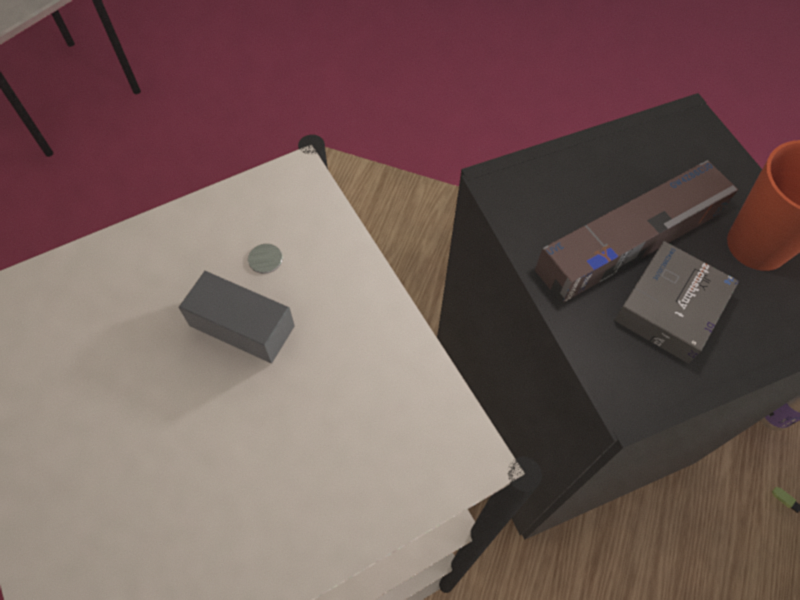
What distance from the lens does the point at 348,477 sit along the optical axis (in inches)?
15.24

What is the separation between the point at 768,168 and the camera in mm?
565

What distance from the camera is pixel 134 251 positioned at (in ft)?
1.505

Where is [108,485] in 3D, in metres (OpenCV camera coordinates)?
(-0.167, 0.106, 0.383)

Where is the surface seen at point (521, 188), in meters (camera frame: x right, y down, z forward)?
(0.124, -0.113, 0.682)

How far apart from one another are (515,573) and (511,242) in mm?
526

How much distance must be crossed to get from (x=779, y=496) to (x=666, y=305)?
0.586m

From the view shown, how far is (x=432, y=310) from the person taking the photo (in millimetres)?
1134

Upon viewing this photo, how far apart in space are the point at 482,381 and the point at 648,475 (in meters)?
0.248

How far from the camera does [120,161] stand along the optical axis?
2268 millimetres

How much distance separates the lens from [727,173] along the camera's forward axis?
695mm

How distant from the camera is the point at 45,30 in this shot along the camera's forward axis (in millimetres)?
2570

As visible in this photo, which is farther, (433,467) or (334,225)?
(334,225)

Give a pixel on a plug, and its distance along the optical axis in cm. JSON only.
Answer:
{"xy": [786, 499], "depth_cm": 98.1}

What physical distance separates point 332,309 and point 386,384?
2.50 inches

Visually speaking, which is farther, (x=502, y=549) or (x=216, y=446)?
(x=502, y=549)

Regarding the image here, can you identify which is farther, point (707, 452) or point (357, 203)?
point (357, 203)

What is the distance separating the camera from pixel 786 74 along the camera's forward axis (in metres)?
2.512
